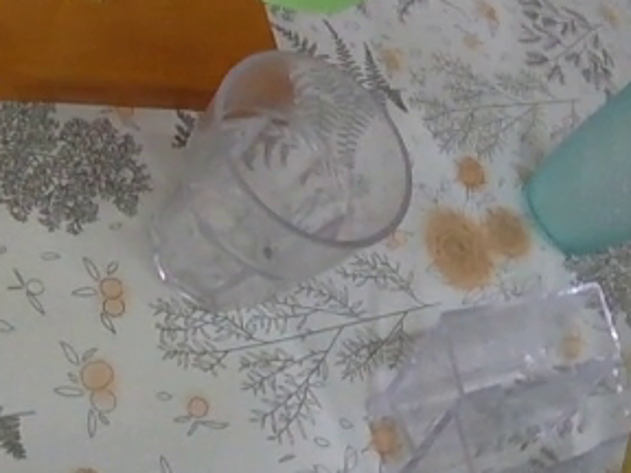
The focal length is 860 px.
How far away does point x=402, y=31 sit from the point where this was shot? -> 52.5 cm from the camera.
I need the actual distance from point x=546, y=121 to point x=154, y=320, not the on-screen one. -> About 32.0 cm apart.
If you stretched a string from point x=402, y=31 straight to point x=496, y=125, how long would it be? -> Around 8.1 cm.
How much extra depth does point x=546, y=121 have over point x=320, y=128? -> 20.9 cm, approximately.
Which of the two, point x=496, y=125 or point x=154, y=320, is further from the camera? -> Point x=496, y=125 is deeper.
